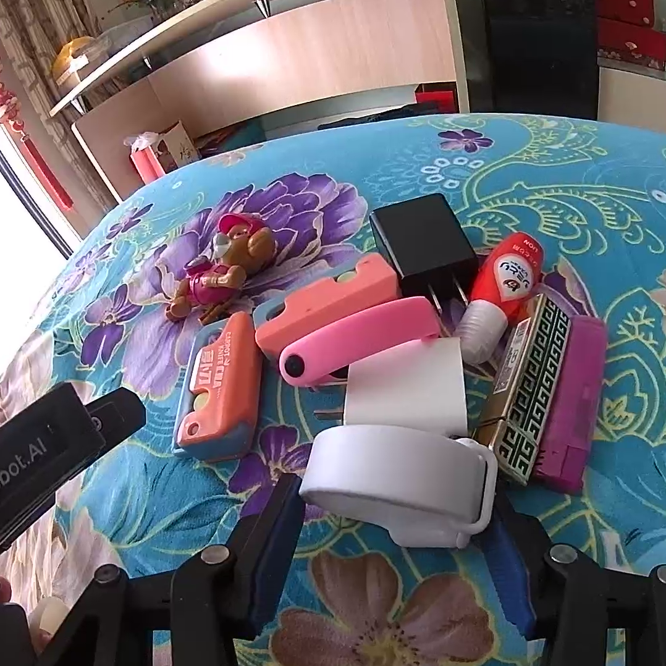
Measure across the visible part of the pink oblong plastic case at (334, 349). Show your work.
Physical size ≈ 6.0 cm
Edges: (280, 372), (433, 309)
Size in the image = √((433 - 280)² + (372 - 309)²) = 165 px
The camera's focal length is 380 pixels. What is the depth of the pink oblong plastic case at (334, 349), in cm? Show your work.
Distance = focal length · physical size / size in the image = 380 · 6.0 / 165 = 13.8 cm
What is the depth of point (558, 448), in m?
0.12
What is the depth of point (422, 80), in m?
0.99
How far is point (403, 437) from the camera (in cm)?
9.4
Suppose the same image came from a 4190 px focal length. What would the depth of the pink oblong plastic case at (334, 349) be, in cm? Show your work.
Distance = focal length · physical size / size in the image = 4190 · 6.0 / 165 = 152.4 cm
